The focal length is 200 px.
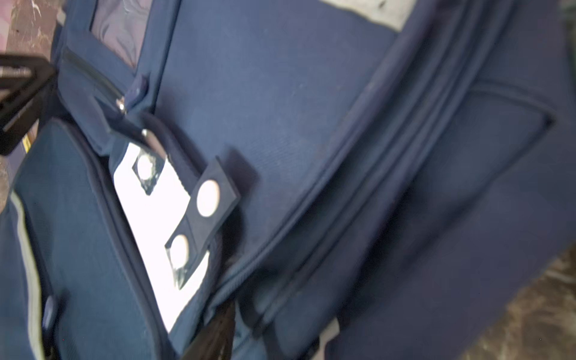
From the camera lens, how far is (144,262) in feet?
0.427

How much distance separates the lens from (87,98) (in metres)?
0.162

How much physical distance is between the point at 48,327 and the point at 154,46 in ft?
0.740

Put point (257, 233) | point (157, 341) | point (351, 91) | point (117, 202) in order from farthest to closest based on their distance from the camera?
point (117, 202)
point (157, 341)
point (257, 233)
point (351, 91)

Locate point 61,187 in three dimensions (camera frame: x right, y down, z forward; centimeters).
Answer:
(-19.6, 0.5, 17.5)

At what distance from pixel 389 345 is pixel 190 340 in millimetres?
84

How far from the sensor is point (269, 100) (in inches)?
3.33

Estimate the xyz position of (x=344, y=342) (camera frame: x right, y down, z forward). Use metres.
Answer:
(0.024, 0.063, 0.084)

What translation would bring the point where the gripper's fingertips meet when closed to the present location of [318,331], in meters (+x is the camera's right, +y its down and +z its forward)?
(0.015, 0.009, -0.009)

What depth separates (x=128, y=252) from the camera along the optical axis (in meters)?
0.135

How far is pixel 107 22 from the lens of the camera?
0.158 m

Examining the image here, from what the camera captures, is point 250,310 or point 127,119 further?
point 127,119

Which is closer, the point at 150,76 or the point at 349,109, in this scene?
the point at 349,109

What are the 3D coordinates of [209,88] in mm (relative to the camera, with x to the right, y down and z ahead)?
(-40, -45, 105)

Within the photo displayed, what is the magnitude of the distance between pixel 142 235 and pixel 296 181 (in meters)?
0.106

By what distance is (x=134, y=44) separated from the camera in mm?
142

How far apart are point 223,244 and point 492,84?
11.4cm

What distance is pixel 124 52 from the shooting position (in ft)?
0.487

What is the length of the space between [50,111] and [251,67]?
0.230 meters

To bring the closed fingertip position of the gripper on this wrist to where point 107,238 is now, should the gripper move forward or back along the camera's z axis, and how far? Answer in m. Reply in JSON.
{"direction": "forward", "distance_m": 0.049}

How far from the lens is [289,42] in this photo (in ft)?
0.262

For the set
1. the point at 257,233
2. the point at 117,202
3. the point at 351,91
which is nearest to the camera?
the point at 351,91

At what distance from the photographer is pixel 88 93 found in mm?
162

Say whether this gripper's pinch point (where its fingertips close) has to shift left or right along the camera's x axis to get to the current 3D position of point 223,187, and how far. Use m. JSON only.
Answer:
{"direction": "left", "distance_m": 0.025}

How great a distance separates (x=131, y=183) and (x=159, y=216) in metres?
0.038

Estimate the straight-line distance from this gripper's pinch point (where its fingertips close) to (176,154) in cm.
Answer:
8.7
